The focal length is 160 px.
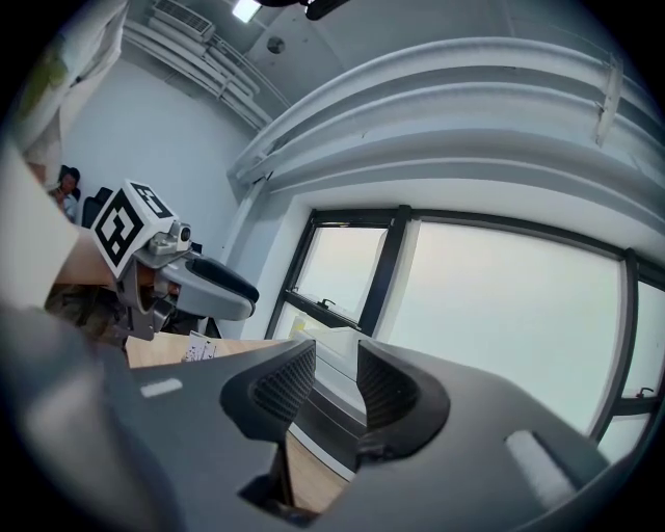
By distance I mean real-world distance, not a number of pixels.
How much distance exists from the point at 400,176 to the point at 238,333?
1.71 m

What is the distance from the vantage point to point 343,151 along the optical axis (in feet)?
3.19

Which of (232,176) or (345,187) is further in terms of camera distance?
(232,176)

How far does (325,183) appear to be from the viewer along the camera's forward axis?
1144 mm

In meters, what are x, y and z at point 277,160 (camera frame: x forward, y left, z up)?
(1.188, 0.499, 0.905)

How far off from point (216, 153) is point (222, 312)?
7.875 ft

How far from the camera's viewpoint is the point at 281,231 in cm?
132.1

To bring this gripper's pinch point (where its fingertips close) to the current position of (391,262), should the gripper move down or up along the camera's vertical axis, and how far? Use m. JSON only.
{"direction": "up", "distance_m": 0.059}

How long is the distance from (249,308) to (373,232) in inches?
44.10

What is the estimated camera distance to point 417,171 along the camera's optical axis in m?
0.70

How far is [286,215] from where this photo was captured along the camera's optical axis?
132.8 centimetres

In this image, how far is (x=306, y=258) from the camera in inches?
58.43

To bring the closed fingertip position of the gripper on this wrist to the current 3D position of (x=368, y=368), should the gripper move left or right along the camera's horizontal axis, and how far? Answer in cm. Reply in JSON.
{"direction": "right", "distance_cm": 2.8}

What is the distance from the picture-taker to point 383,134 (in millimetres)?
708

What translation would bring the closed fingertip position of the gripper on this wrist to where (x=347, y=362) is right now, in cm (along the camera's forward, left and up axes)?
(15.1, -3.0, -12.7)

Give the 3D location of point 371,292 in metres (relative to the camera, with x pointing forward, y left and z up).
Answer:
(0.965, -0.231, -0.184)

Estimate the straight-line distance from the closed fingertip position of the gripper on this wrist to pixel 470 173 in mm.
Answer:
898

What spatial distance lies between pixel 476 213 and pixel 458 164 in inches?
12.64

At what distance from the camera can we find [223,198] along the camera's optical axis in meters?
1.67

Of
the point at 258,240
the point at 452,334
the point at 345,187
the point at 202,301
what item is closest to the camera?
the point at 202,301

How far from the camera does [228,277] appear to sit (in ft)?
0.60

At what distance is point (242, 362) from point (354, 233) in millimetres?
1251

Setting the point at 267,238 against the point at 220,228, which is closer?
the point at 267,238

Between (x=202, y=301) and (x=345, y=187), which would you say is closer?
(x=202, y=301)

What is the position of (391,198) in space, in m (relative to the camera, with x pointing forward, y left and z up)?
(0.954, -0.370, 0.424)

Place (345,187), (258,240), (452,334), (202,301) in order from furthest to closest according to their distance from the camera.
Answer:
(258,240), (345,187), (452,334), (202,301)

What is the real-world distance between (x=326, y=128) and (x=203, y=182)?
1.70 m
